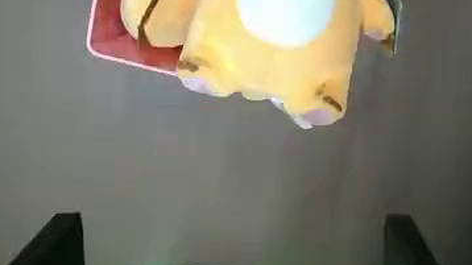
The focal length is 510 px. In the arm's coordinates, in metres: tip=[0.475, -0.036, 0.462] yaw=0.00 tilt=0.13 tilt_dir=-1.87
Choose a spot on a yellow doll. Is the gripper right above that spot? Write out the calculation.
Yellow doll: at (286, 4)
Where the gripper would land: (271, 45)
Gap right in the image ≈ 0.012 m
Gap up in the image ≈ 0.030 m
Image right, in the arm's axes = (cos(yaw), sin(yaw)) = (cos(0.00), sin(0.00)) = (1.000, 0.000)
Image up, in the arm's axes = (-sin(yaw), cos(yaw)) = (0.000, 1.000)
Move = gap right * image right + gap up * image up = 0.012 * (1.000, 0.000) + 0.030 * (0.000, 1.000) = (0.012, 0.030) m
New position = tip + move = (0.475, -0.036) + (0.012, 0.030) = (0.487, -0.006) m
Distance to move = sqrt(0.012^2 + 0.030^2) = 0.032 m
Lined up (within 0.02 m)? 0.032 >= 0.02, so no
